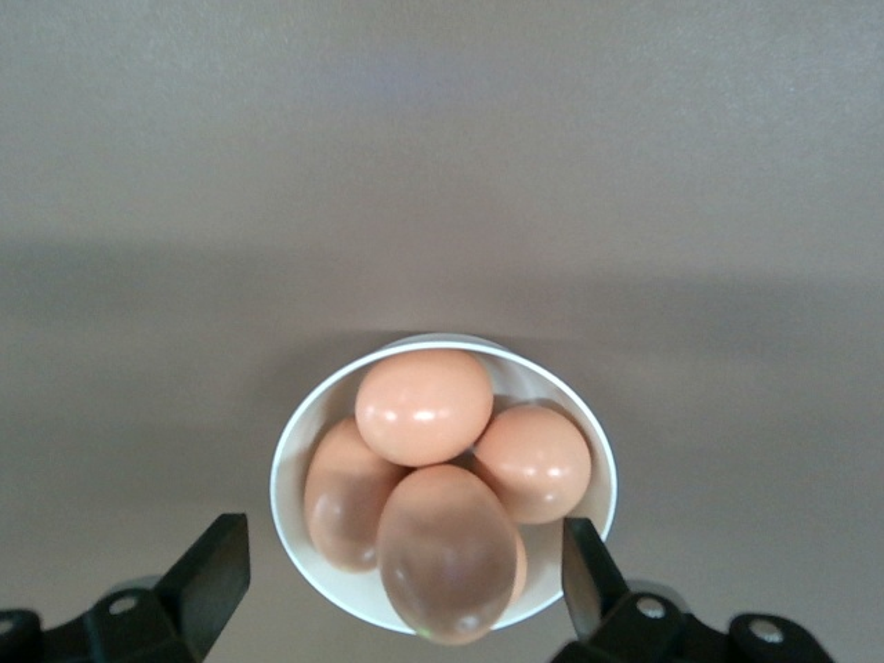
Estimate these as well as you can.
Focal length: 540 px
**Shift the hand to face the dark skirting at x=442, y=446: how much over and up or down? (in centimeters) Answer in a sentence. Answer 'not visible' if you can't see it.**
not visible

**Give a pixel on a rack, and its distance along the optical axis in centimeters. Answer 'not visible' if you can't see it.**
not visible

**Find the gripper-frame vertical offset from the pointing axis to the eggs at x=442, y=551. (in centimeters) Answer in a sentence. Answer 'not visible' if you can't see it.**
Move 0.5 cm down.

